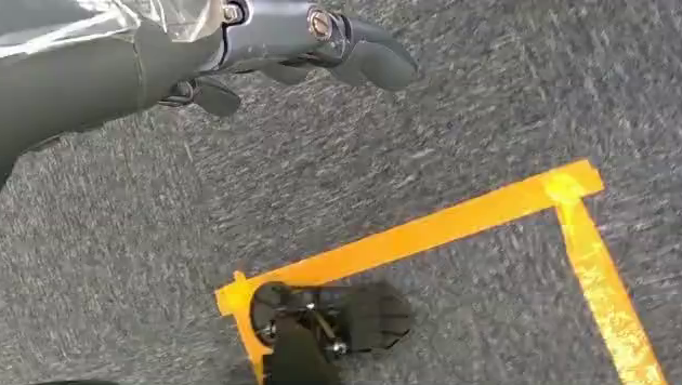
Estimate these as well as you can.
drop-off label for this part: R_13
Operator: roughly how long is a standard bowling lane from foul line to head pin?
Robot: It's about 60 feet, or roughly 18.3 meters.
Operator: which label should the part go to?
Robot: R_13
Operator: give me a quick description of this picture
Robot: A dark grey robot hand reaches in over a grey carpeted floor marked with orange tape, with a black mechanical part near one corner of the tape.
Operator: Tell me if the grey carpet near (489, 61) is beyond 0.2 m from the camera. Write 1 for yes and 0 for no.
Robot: 1
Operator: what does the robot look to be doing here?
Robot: moving over a taped-off floor area
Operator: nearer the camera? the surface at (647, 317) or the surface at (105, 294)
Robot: The nearer one is the surface at (647, 317).
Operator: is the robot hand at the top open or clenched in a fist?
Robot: It's open, with the fingers extended.
